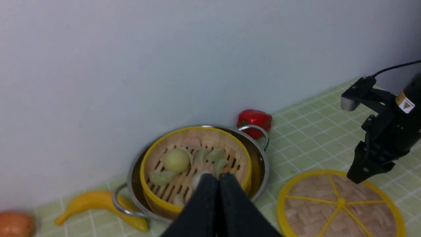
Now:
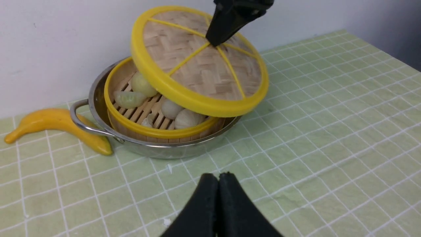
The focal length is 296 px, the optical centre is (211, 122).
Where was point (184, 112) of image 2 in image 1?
hidden
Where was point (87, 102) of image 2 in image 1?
[126, 185]
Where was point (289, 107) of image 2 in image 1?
[310, 167]
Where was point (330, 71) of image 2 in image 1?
[348, 125]
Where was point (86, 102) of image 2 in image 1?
[125, 184]
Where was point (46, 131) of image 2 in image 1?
[89, 211]
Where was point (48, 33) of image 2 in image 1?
[90, 126]
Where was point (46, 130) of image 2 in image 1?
[89, 209]
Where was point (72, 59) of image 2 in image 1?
[111, 143]
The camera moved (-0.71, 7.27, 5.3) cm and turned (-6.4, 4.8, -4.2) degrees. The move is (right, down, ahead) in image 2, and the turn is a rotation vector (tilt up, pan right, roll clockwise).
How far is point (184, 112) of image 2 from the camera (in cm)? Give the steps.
Same point in image 1: hidden, so can't triangulate
Depth ≈ 47.3 cm
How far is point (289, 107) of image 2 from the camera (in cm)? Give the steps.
Same point in image 1: (310, 167)
Lens distortion: small
With the camera's turn undone = (310, 167) rotated by (6.4, -4.8, 4.2) degrees = (280, 139)
Disparity in y = 139 - 107 = 32 px
Pixels from centre = 139 - 122 = 17 px
Depth = (focal length * move down - pixels from centre * move ahead) / disparity = (296 * 7.27 - 17 * 5.3) / 32 = (2151.92 - 90.1) / 32 = 2061.82 / 32 = 64.4 cm
